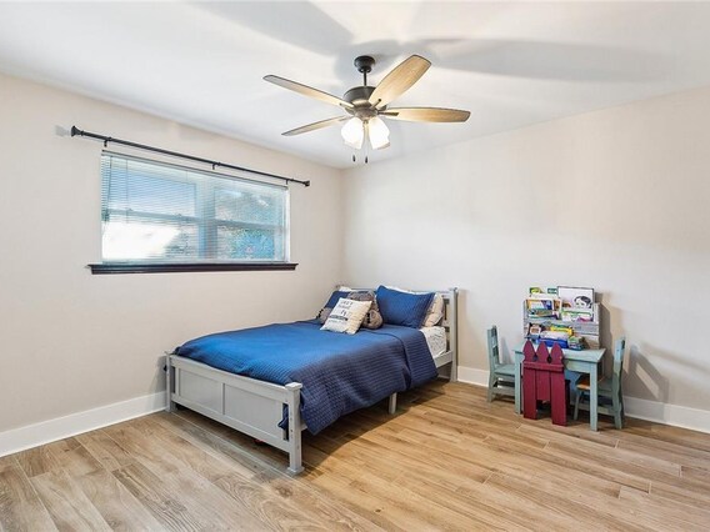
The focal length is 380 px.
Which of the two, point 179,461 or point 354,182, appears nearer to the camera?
point 179,461

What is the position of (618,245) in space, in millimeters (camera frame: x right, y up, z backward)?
(2061, 161, -2902)

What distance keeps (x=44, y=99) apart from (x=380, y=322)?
9.93 ft

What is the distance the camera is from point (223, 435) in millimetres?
2721

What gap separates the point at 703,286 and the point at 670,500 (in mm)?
1527

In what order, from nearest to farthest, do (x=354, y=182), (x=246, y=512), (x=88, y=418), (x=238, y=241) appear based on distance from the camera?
(x=246, y=512), (x=88, y=418), (x=238, y=241), (x=354, y=182)

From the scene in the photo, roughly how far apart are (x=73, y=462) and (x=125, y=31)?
2.49 m

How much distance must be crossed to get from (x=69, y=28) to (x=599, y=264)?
3.77 metres

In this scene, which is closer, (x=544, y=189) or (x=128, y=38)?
(x=128, y=38)

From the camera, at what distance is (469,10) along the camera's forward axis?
5.96ft

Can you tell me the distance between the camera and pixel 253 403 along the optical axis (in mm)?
2462

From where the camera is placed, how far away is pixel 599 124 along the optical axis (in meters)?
2.98

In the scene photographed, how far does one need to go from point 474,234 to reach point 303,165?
208 cm

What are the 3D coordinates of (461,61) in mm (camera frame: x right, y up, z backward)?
(646, 1230, -2275)

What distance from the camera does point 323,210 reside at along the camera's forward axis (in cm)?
466

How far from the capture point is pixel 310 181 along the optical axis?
4.51 metres

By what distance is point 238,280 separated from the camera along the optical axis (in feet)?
12.3

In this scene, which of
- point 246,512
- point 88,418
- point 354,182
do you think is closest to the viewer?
point 246,512

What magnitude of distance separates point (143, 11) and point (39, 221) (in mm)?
1617

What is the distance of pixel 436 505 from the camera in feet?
6.14

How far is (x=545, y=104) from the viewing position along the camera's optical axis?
288cm

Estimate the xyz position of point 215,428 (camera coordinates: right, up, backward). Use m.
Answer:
(-1.01, -1.19, -2.83)

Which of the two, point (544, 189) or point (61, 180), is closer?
point (61, 180)
